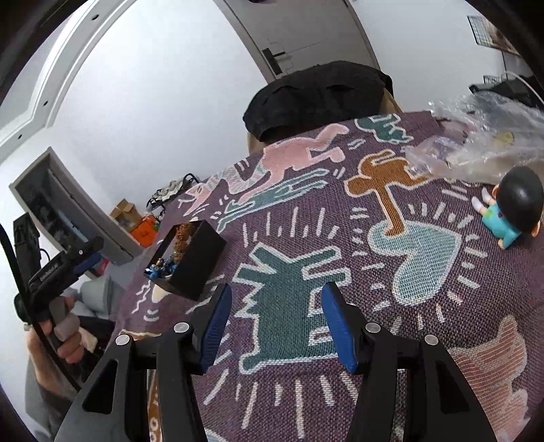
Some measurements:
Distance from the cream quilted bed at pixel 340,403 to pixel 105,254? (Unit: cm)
I can't tell, because I don't see any cream quilted bed.
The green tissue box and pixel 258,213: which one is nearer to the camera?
I'd need a view that shows the green tissue box, and this one doesn't.
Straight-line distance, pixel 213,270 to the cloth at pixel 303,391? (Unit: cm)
Straight line: 23 centimetres.
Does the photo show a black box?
Yes.
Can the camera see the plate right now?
No.
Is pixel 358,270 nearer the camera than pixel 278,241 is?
Yes.
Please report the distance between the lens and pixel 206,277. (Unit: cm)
That's 31 centimetres.
